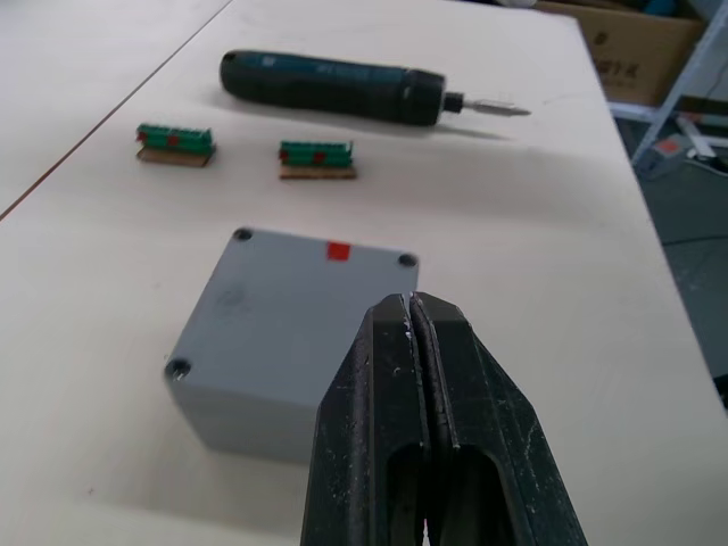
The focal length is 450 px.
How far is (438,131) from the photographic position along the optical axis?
1.122 ft

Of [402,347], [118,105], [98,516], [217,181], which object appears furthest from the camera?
[118,105]

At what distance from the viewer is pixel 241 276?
16.0 centimetres

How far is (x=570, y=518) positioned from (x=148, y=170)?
297 millimetres

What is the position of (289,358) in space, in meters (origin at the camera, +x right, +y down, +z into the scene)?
(-0.022, 0.027, 0.139)

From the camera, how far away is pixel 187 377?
0.133m

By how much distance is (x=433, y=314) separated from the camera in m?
0.078

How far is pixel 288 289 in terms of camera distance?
0.158m

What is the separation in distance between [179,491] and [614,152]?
366mm

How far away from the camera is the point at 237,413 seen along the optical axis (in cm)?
13.9

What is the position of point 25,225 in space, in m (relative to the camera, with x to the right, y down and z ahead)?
(-0.186, -0.025, 0.246)

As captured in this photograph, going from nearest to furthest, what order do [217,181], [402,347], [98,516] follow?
[402,347] → [98,516] → [217,181]

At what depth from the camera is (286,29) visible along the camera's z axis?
448 millimetres

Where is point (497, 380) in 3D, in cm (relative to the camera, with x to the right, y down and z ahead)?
(2.0, 1.6, 6.6)

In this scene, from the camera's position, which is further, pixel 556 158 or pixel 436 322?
pixel 556 158

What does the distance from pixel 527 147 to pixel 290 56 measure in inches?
7.52

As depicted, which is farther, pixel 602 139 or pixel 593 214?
pixel 602 139

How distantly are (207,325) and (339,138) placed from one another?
0.707ft

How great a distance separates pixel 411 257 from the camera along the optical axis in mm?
175

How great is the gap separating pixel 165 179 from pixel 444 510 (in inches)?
10.70

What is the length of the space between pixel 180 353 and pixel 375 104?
251mm

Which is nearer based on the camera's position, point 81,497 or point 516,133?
point 81,497

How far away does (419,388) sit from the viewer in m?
0.065
